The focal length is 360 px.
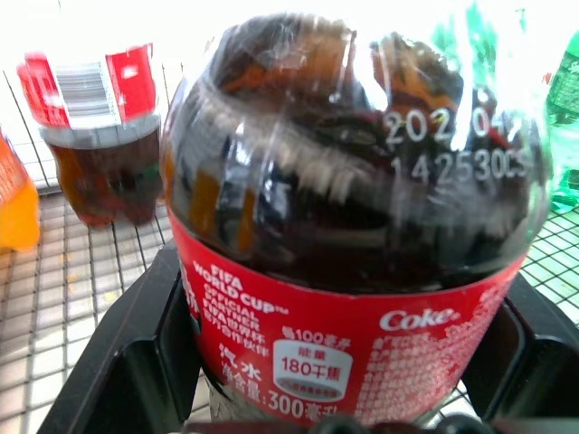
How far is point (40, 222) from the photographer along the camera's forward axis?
0.22 meters

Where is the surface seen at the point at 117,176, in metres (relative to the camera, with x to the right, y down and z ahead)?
(-0.099, -0.024, 0.205)

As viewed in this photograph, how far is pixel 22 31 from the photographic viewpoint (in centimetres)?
15.7

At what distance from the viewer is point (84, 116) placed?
0.18 metres

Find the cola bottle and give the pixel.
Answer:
(353, 244)

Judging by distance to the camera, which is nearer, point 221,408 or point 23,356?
point 221,408

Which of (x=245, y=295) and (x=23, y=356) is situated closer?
(x=245, y=295)

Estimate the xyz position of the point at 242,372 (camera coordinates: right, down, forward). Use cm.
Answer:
(-0.8, 2.7, 6.1)

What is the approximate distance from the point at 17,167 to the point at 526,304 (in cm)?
23.1

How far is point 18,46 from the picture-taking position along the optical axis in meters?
0.16

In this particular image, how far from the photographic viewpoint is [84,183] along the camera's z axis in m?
0.20

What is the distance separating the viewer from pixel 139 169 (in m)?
0.21

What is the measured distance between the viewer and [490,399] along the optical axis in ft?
0.22

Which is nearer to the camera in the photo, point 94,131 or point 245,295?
point 245,295

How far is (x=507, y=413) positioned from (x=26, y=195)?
0.771 ft

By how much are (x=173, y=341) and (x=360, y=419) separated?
0.04m

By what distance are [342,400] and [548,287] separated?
20.0cm

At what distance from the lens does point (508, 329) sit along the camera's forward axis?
6.3cm
